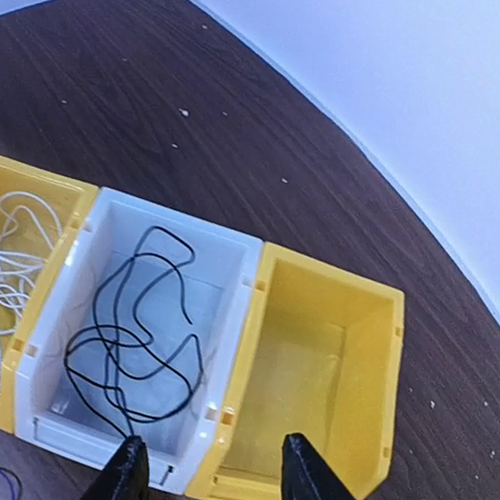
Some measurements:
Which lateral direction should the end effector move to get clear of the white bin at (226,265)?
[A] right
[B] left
B
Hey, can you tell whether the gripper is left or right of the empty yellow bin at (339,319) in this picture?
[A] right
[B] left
B
